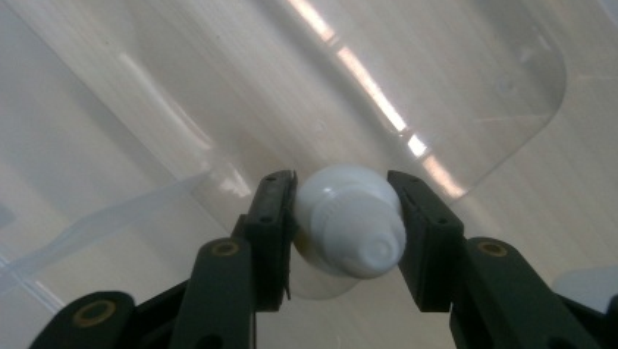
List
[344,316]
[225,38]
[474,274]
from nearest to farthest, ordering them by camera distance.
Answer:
[474,274], [225,38], [344,316]

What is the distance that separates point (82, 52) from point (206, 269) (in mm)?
143

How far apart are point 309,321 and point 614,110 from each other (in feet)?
0.604

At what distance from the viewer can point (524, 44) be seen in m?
0.147

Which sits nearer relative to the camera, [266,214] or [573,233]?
[266,214]

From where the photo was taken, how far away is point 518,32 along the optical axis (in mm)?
146

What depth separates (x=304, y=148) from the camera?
0.156m

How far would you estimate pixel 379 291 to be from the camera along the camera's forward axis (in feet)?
0.555

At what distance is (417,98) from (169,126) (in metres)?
0.120

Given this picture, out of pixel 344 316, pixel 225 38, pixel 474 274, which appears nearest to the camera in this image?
pixel 474 274

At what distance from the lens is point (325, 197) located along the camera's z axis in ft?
0.274

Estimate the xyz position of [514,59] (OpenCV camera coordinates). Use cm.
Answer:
(9.6, -5.4, 14.8)

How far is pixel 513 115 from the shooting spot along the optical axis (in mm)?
152

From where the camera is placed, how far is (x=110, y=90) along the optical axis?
151 mm

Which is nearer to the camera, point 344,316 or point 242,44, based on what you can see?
point 242,44

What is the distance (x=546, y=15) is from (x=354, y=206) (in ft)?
0.473

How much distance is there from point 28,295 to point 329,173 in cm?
18.5

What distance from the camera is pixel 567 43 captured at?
146mm

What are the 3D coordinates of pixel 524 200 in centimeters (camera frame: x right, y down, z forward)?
(10.9, 1.3, 15.9)

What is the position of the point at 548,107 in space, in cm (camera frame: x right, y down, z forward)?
(11.5, -3.2, 15.2)

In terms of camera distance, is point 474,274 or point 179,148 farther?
point 179,148

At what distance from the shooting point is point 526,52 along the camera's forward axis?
14.7cm

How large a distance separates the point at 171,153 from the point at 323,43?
3.57 inches
